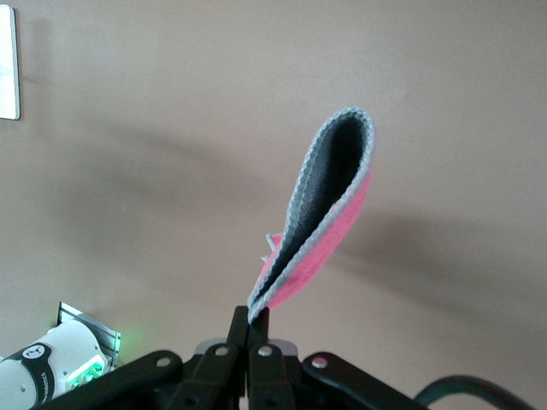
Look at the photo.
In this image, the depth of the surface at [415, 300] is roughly 0.522 m.
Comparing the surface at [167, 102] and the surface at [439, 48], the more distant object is the surface at [167, 102].
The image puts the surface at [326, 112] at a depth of 0.528 m.
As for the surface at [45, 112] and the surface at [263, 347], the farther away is the surface at [45, 112].
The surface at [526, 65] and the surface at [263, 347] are 0.512 m apart.
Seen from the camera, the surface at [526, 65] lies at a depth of 0.430 m.
